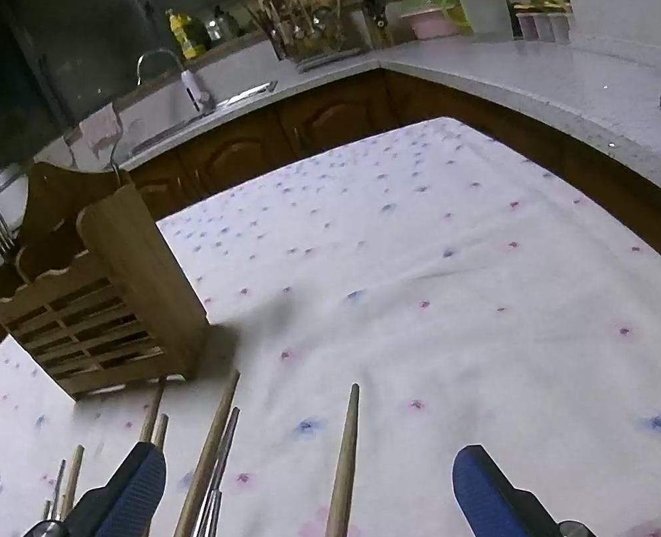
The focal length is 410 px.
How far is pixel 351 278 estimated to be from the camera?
29.9 cm

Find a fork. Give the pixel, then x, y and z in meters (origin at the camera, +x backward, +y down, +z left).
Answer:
(0, 236), at (-0.260, -0.040, 0.272)

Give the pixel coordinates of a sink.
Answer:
[237,99]

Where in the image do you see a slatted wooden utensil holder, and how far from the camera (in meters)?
(100,305), 0.235 meters

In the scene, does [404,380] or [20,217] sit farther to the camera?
[20,217]

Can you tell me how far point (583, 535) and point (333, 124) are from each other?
1.299m

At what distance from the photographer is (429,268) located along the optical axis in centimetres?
27.6

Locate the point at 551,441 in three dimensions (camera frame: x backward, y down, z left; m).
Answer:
(-0.147, 0.071, -0.098)

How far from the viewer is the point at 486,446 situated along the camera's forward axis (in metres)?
0.157

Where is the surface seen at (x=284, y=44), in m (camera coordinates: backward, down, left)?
(-1.400, -0.874, 0.159)

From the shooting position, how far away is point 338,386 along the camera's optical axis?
0.217 m

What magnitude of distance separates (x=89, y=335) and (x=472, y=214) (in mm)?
303

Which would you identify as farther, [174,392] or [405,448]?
[174,392]

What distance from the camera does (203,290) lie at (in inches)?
14.41

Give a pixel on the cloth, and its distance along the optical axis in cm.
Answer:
(498, 279), 24.3 cm

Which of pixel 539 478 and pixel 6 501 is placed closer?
pixel 539 478

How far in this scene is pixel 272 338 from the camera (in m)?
0.273

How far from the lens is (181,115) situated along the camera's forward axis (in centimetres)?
166.0

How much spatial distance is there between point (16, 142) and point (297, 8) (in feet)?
5.497

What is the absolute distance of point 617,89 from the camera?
0.360 m

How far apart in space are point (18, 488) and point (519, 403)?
361mm
